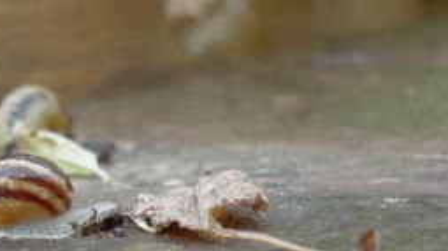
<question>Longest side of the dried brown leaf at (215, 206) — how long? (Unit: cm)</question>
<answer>It's 4.7 cm long.</answer>
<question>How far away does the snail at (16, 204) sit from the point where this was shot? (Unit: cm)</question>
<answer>Approximately 32.3 cm.</answer>
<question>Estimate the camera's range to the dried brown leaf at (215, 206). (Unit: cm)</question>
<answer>Close to 30.8 cm.</answer>
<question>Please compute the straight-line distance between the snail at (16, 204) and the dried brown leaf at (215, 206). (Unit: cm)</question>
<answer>~4.1 cm</answer>
